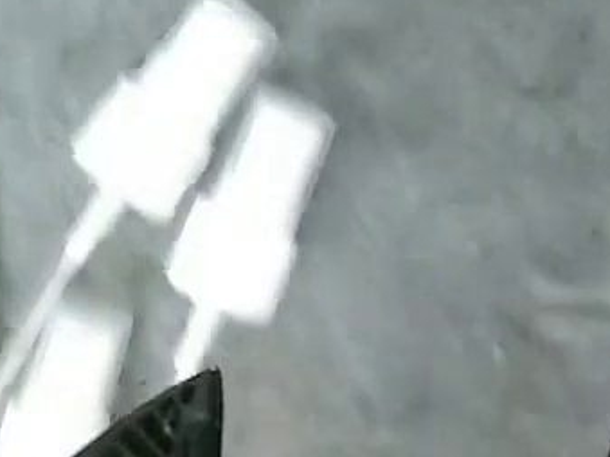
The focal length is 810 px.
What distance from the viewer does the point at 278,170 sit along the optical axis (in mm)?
174

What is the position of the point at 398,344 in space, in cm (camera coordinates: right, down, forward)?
(2.1, 2.6, 18.2)

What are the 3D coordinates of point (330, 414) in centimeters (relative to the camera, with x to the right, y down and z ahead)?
(0.6, 4.3, 18.5)

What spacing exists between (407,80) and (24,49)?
80mm

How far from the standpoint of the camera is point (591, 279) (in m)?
0.180

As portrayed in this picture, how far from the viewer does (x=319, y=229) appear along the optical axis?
0.585ft

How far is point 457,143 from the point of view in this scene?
0.175 m

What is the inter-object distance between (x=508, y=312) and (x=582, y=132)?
0.138 ft

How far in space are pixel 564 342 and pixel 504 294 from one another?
0.059ft

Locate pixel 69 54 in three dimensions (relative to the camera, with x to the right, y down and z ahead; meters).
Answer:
(-0.049, -0.036, 0.172)

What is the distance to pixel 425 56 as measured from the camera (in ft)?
0.565

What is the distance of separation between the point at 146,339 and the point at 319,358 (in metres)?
0.039

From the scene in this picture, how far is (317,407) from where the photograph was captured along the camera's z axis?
7.27 inches

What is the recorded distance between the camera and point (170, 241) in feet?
0.586

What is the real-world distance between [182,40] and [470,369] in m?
0.096

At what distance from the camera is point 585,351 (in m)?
0.183

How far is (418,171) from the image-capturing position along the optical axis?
0.176m
